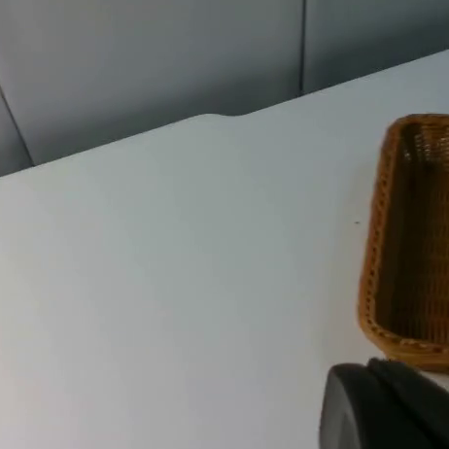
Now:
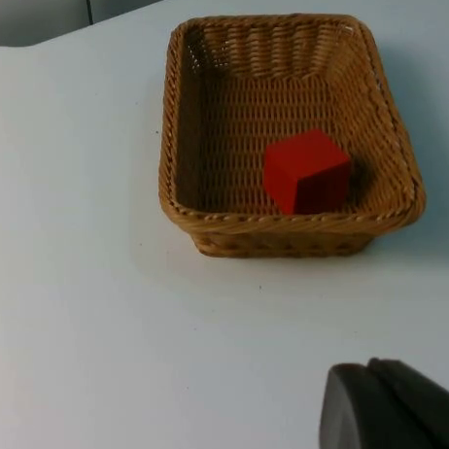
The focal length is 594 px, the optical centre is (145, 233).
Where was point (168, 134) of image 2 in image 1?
[373, 245]
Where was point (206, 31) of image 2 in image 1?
[423, 128]
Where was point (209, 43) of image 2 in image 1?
[424, 138]
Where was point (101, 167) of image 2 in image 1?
[300, 254]
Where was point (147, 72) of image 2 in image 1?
[353, 153]
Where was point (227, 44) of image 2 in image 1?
[443, 140]
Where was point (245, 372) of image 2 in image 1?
out of view
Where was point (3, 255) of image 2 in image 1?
[206, 331]
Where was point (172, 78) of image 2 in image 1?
[383, 181]
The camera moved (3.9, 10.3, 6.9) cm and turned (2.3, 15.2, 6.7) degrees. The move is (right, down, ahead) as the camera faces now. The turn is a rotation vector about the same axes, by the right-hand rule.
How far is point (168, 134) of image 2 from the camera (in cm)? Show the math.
Match in image 1: (373, 245)
Lens distortion: small
Without the rotation = (373, 245) rotated by (-2.3, -15.2, -6.7) degrees = (207, 251)
Disparity in y = 251 - 134 = 117 px
Pixels from centre = 251 - 233 = 18 px
Depth = (focal length * move down - pixels from centre * move ahead) / disparity = (594 * 10.3 - 18 * 6.9) / 117 = (6118.2 - 124.2) / 117 = 5994 / 117 = 51.2 cm
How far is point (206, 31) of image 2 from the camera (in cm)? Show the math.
Match in image 1: (423, 128)
Lens distortion: small
Without the rotation = (423, 128) rotated by (-2.3, -15.2, -6.7) degrees = (236, 139)
Disparity in y = 139 - 31 = 108 px
Pixels from centre = 139 - 233 = -94 px
Depth = (focal length * move down - pixels from centre * move ahead) / disparity = (594 * 10.3 - (-94) * 6.9) / 108 = (6118.2 - (-648.6)) / 108 = 6766.8 / 108 = 62.7 cm
